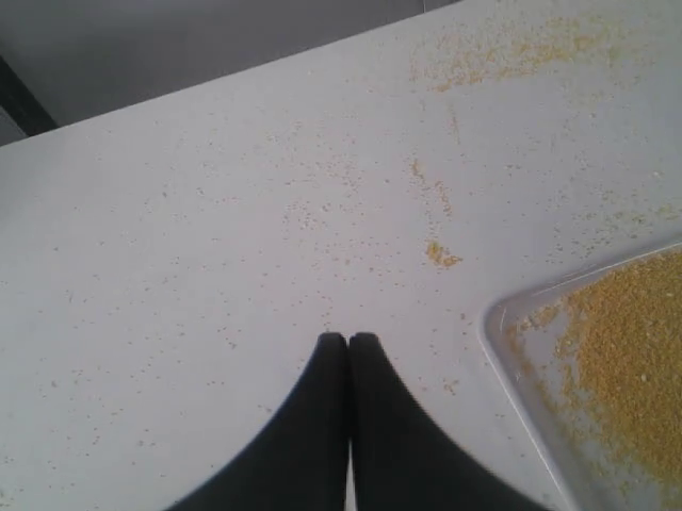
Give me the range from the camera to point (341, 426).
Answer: Its depth is about 8.3 cm.
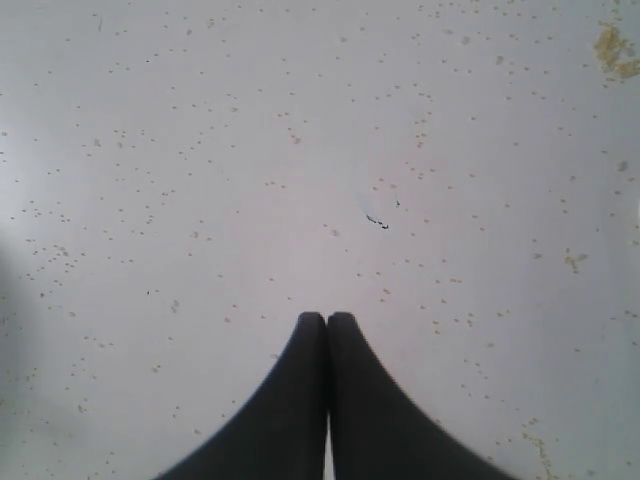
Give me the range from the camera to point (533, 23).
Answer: Its depth is about 27.9 cm.
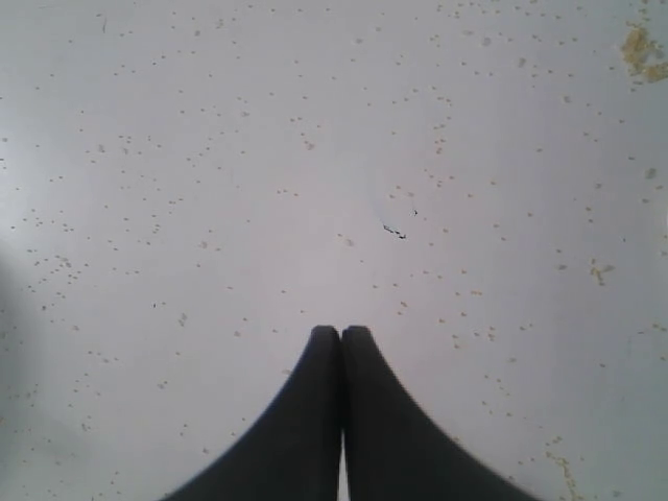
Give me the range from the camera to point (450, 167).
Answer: Its depth is about 28.9 cm.
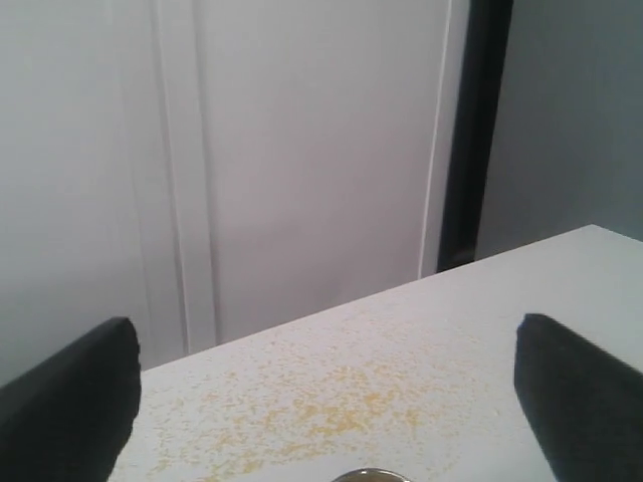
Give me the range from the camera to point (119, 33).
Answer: Its depth is about 76.3 cm.
